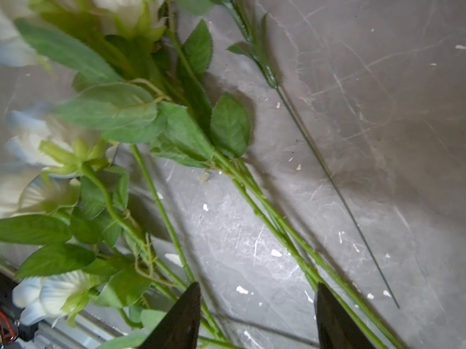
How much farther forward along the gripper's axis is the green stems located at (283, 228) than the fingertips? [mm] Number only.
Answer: 76
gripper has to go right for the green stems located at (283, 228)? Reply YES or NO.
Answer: YES
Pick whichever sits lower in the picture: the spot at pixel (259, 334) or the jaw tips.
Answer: the spot at pixel (259, 334)
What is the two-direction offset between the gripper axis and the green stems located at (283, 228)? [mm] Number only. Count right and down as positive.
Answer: [25, 25]
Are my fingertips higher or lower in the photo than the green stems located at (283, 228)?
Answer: lower
